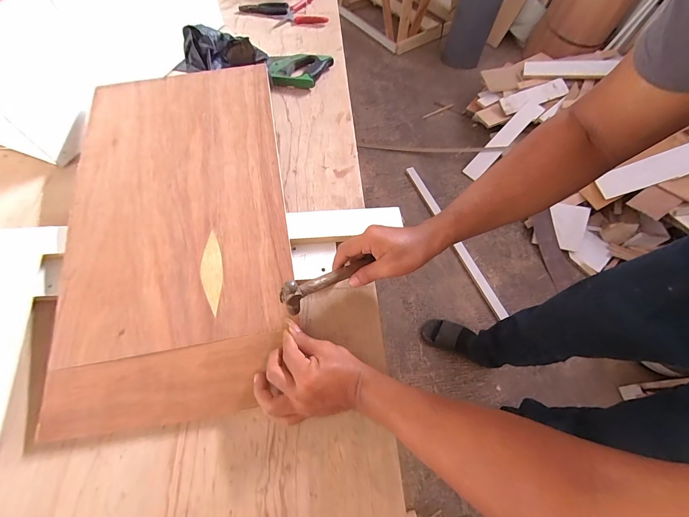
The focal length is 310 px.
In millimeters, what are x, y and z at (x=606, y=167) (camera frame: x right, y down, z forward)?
(314, -109, 366)

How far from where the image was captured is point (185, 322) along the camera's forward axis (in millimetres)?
432

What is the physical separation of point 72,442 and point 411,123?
1.717 m

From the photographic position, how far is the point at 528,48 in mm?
1699

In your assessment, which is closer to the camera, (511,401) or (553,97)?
(511,401)

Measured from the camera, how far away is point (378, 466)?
14.93 inches

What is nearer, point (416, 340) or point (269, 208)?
point (269, 208)

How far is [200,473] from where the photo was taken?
375 mm

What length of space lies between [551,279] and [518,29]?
5.189 feet

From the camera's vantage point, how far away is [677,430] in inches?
19.47

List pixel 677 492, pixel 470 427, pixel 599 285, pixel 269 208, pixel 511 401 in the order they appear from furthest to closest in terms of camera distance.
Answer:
pixel 511 401
pixel 599 285
pixel 269 208
pixel 470 427
pixel 677 492

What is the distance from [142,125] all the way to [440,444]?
0.663 metres

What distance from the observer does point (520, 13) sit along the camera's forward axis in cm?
177.0

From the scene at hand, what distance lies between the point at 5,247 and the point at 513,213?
0.757 meters

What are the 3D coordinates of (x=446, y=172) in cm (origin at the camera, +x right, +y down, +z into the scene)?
(50.3, -42.7, 151.2)

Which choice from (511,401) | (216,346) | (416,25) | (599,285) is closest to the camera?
(216,346)

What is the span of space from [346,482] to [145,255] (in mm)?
422

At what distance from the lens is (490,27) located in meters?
1.743

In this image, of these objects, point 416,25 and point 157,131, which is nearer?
point 157,131

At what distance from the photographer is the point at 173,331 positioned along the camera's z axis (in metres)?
0.427

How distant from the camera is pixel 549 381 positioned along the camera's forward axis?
1.090 metres

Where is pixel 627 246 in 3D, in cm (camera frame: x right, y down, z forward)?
(114.8, -4.9, 124.0)

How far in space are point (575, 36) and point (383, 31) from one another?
104.4 centimetres
